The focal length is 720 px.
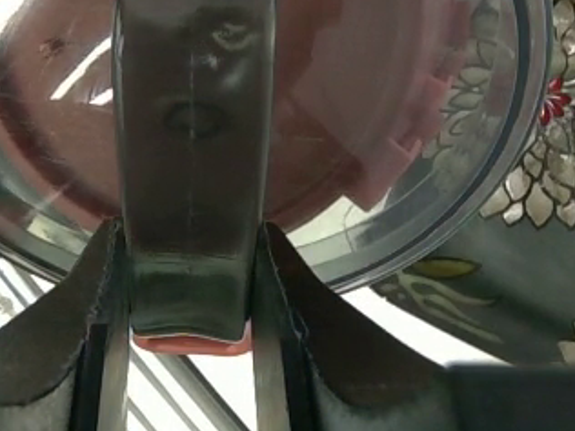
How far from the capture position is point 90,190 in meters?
0.177

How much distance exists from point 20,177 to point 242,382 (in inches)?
13.38

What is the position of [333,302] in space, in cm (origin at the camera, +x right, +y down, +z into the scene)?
(0.6, 1.2, 10.0)

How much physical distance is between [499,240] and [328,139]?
0.268m

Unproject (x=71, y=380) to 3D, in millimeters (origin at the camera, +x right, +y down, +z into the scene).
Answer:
(-21, 16, 70)

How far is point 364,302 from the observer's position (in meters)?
0.449

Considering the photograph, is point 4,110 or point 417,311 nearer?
point 4,110

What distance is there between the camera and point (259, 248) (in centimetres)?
12.5

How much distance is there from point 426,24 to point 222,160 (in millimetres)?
70

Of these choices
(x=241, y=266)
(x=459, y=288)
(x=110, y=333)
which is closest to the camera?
(x=110, y=333)

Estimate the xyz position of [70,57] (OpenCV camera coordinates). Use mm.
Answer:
(-49, -36, 155)

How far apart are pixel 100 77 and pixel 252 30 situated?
73 mm

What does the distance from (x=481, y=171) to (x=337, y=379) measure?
0.364 ft

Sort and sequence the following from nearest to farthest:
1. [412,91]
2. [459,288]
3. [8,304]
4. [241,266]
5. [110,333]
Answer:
[110,333] < [241,266] < [412,91] < [459,288] < [8,304]

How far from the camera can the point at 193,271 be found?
0.122 m

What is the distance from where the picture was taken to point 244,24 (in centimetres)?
9.3

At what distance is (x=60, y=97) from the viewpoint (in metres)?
0.162

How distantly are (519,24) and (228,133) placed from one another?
0.076m

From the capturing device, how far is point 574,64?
376 mm

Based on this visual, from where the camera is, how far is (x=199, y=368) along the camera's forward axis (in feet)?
1.633

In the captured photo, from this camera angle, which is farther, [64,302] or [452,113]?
[452,113]

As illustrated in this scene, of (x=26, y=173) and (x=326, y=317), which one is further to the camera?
(x=26, y=173)

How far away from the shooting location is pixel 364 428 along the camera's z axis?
5.0 centimetres
